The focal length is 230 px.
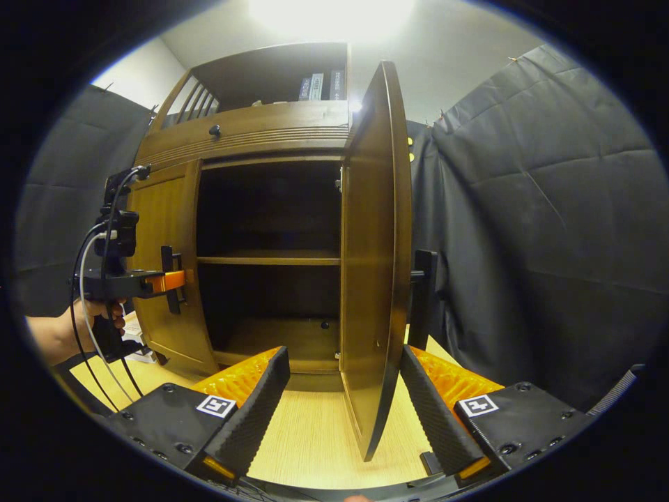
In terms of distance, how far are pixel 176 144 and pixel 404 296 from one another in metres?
0.533

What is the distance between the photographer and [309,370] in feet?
1.430

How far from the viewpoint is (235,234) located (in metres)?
0.707

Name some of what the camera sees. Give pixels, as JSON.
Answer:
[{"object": "light wooden tabletop", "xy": [309, 433]}]

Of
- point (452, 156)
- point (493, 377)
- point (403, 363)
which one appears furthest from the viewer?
point (452, 156)

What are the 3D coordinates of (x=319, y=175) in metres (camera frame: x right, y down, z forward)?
(-0.037, -0.203, 0.500)

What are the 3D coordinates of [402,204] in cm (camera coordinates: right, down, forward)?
(3.9, -3.1, 12.4)

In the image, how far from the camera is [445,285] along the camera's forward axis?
3.241 ft

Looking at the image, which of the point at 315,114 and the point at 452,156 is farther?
the point at 452,156

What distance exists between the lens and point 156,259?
13.52 inches

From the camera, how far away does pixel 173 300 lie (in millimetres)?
287

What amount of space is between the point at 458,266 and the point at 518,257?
33.8 cm

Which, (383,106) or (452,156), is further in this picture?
(452,156)

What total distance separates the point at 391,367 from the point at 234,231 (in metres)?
0.707

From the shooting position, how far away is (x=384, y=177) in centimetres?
14.3

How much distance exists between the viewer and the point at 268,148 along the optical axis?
0.366m

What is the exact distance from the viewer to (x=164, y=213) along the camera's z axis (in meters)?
0.333

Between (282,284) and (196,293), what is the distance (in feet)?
1.410
